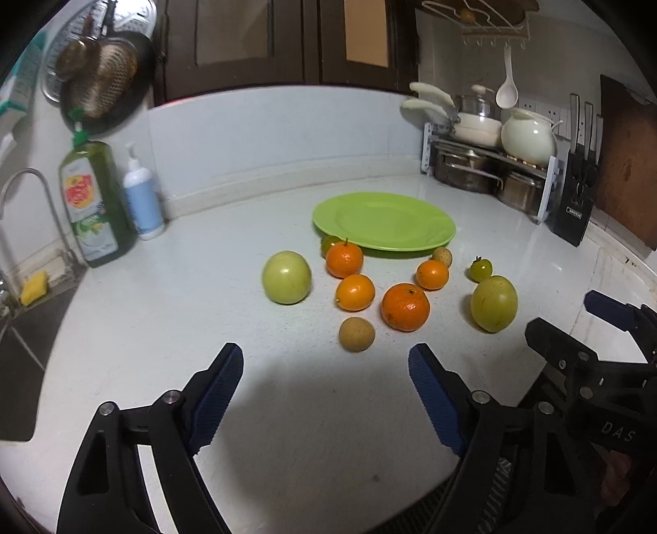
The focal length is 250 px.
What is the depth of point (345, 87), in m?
0.476
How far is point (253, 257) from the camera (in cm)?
31.3
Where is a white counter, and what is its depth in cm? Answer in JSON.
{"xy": [205, 329], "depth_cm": 21.4}
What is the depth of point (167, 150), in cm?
38.4
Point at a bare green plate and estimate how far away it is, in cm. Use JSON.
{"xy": [384, 222], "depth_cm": 37.8}
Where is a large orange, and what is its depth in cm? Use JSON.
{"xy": [405, 306], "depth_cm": 19.2}
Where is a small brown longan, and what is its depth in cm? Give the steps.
Pixel: (356, 334)
Endpoints: (338, 334), (375, 334)
Size in the image = 375 - 338 = 37 px
Physical size ≈ 2.8 cm
Depth = focal length · physical size / size in the image = 250 · 2.8 / 37 = 18.9 cm
